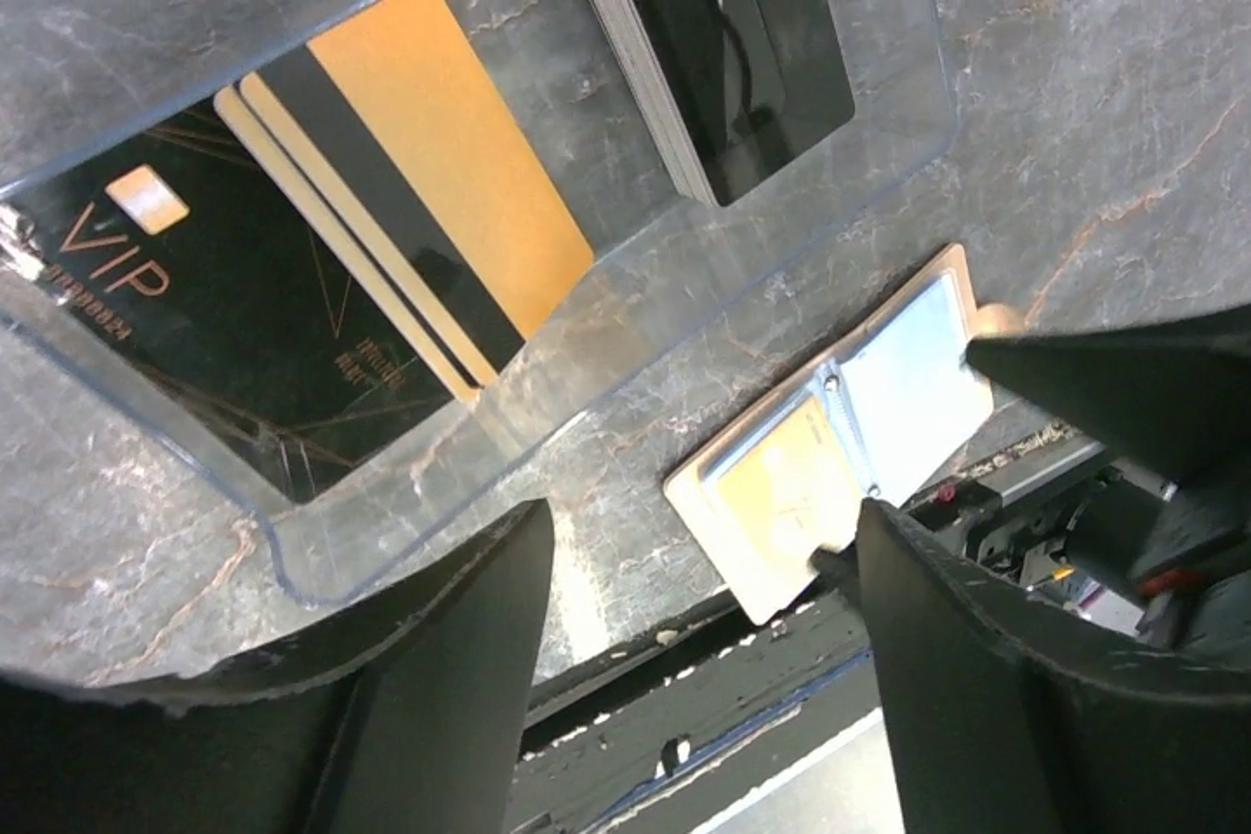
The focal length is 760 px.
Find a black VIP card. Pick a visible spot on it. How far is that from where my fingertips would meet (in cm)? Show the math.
Where the fingertips would meet: at (704, 513), depth ~ 14.9 cm
Black VIP card: at (138, 329), depth ~ 15.3 cm
Forward = object depth - fingertip depth = 15.3 - 14.9 = 0.4 cm
Right of the fingertips ~ -11.7 cm
Down from the fingertips ~ -3.7 cm
Total distance = sqrt(forward**2 + right**2 + down**2) = sqrt(0.4**2 + (-11.7)**2 + (-3.7)**2) = 12.3 cm
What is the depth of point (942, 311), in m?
0.314
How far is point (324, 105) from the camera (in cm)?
15.6
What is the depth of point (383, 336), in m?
0.180
